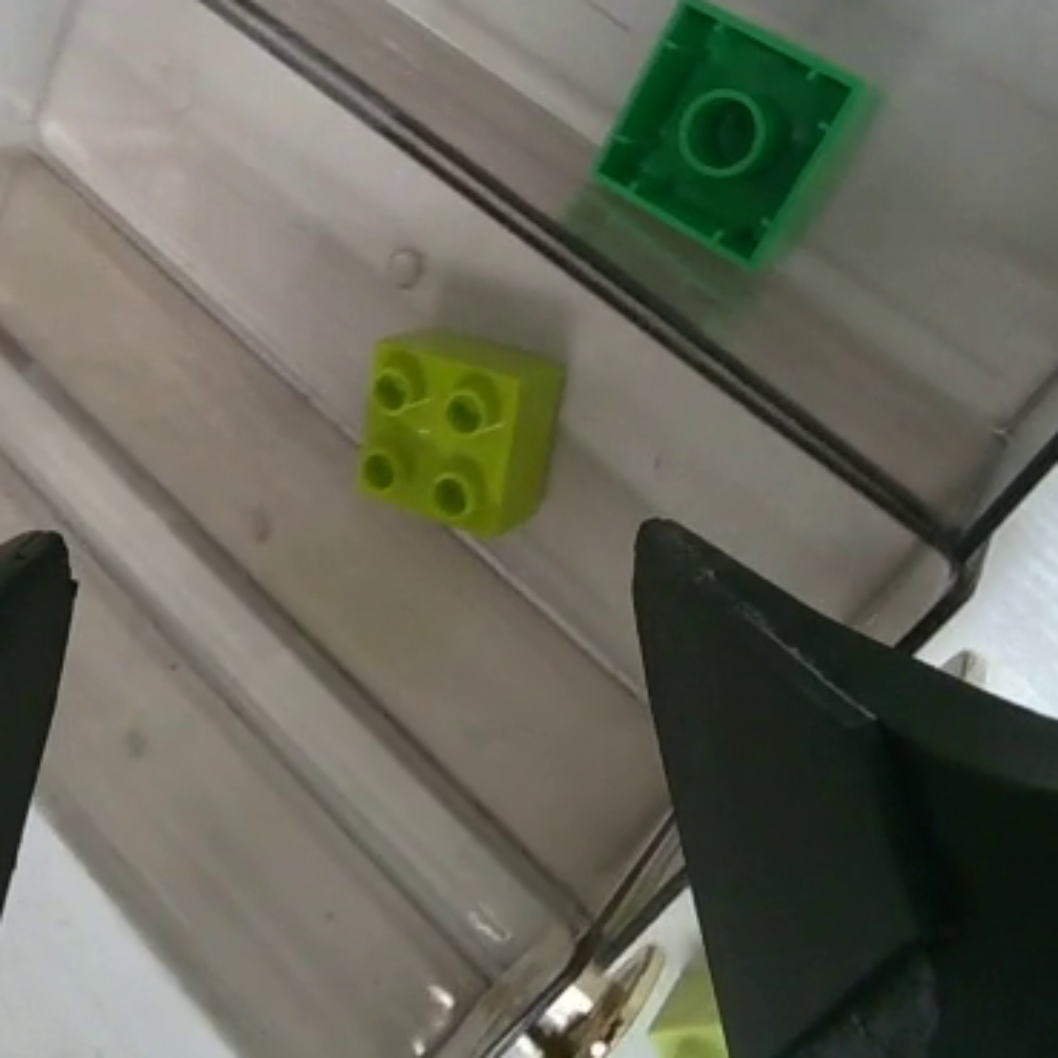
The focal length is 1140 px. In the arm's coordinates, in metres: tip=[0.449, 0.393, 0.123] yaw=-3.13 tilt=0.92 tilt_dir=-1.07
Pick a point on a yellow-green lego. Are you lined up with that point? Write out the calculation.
Yellow-green lego: at (463, 408)
Where the gripper would land if lowered straight down: (590, 468)
Error right in the image ≈ -0.016 m
Error up in the image ≈ 0.013 m
Image right, in the arm's axes = (cos(yaw), sin(yaw)) = (cos(-3.13), sin(-3.13)) = (-1.000, -0.012)
Image up, in the arm's axes = (-sin(yaw), cos(yaw)) = (0.012, -1.000)
Move = error right × image right + error up × image up = -0.016 × (-1.000, -0.012) + 0.013 × (0.012, -1.000) = (0.016, -0.013) m
Target = tip + move = (0.449, 0.393) + (0.016, -0.013) = (0.465, 0.380) m
Length of the move = √(0.016² + (-0.013)²) = 0.021 m
Lined up (within 0.02 m)? 0.021 ≥ 0.02, so no
